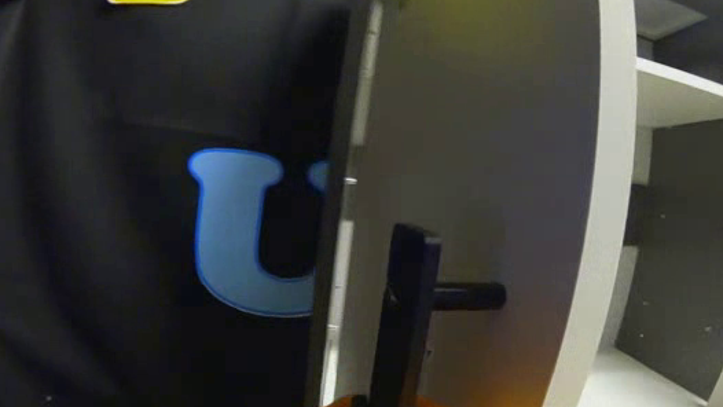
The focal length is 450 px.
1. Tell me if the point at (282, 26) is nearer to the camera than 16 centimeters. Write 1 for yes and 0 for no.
0
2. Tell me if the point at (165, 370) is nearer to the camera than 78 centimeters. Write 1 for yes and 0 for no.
1
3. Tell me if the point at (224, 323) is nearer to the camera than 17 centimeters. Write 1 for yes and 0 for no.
0
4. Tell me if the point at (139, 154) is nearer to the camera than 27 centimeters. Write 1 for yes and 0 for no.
0
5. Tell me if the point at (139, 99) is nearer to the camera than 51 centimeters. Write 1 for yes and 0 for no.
1
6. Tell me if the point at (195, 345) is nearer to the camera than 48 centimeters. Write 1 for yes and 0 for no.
1
